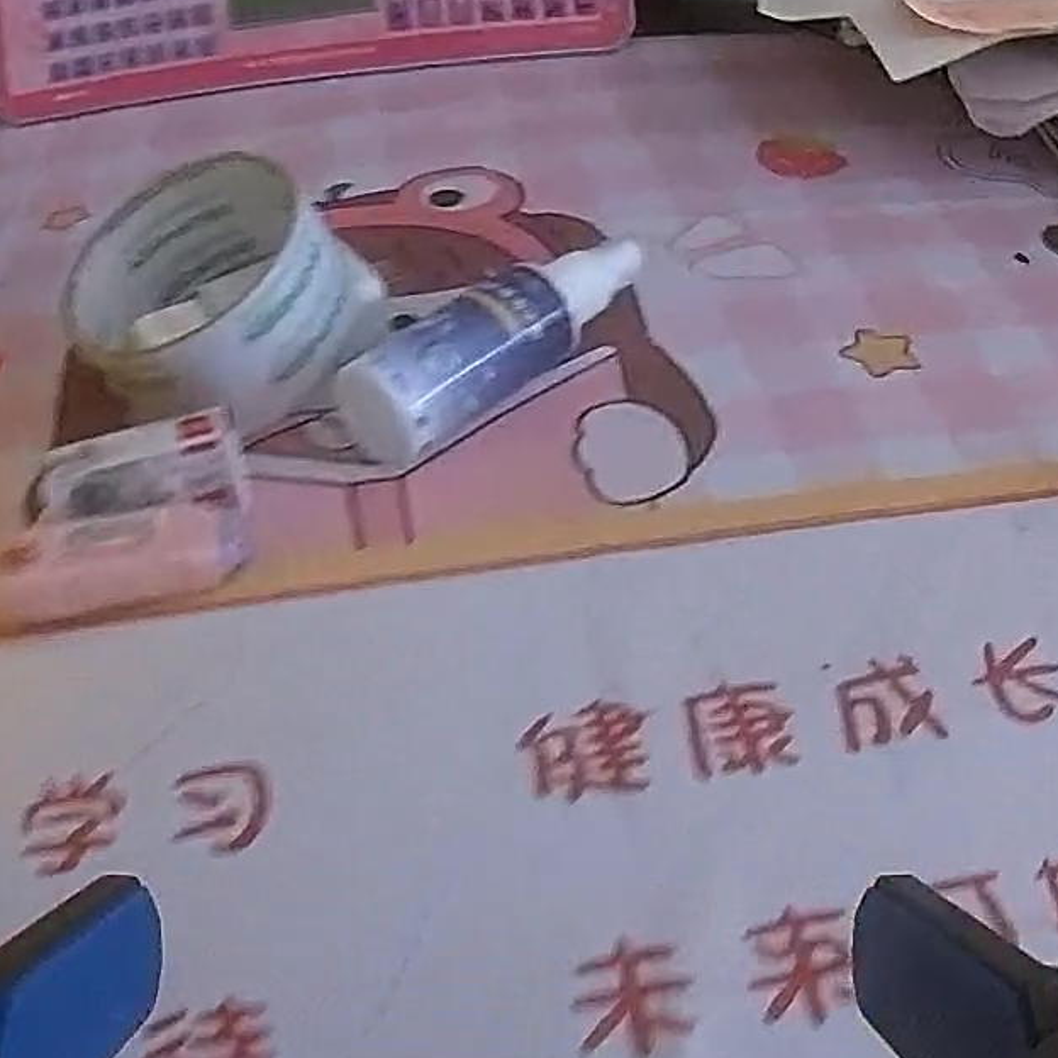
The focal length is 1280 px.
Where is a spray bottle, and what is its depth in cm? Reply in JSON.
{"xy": [433, 378], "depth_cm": 35.6}
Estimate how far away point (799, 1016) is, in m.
0.247
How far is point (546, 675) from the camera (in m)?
0.315
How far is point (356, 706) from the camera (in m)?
0.311
